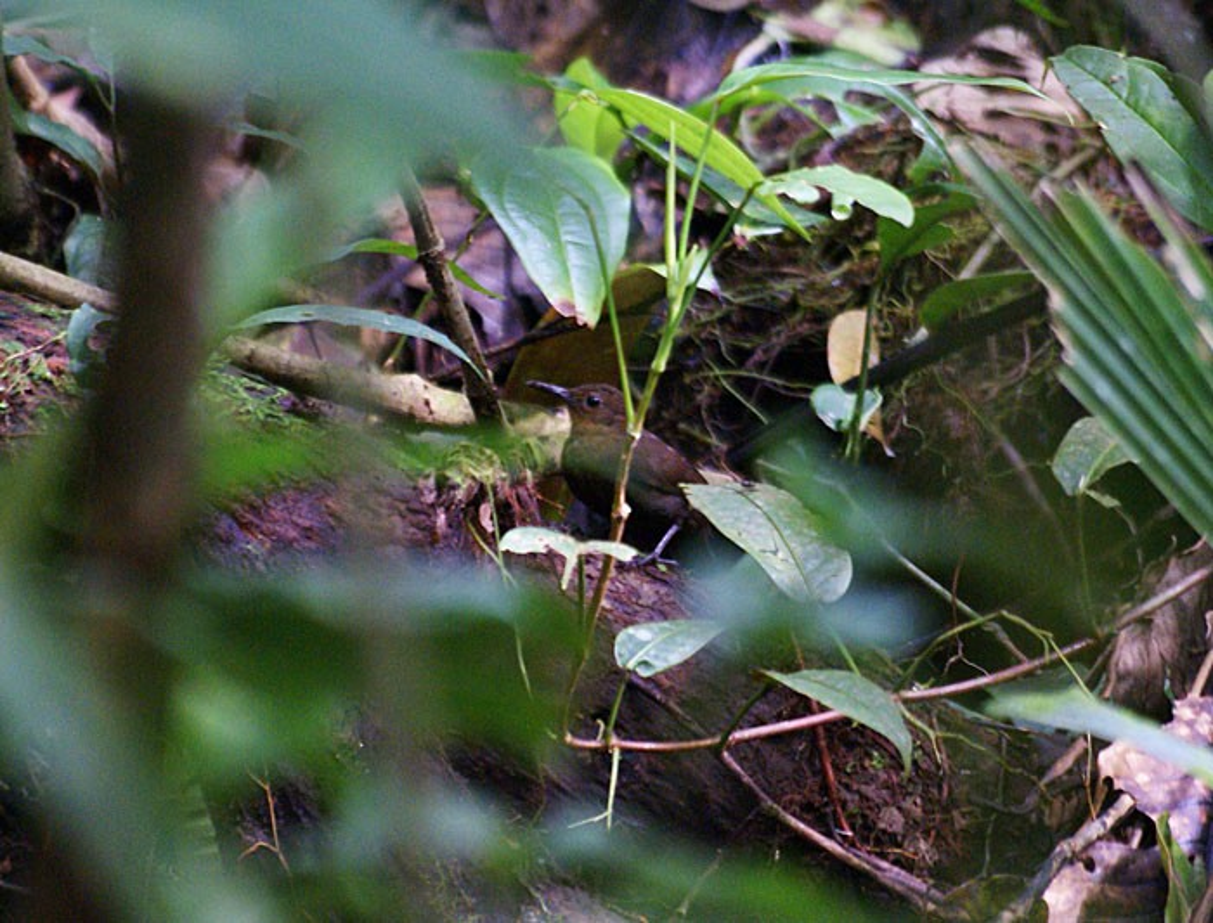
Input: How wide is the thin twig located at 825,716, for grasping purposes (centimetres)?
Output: 0.6 centimetres.
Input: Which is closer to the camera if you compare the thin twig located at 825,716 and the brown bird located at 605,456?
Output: The thin twig.
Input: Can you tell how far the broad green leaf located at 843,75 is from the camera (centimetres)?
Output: 99.3 centimetres.
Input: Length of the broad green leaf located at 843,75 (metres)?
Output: 0.194 metres.
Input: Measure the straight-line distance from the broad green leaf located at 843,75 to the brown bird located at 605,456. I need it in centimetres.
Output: 33.6 centimetres.
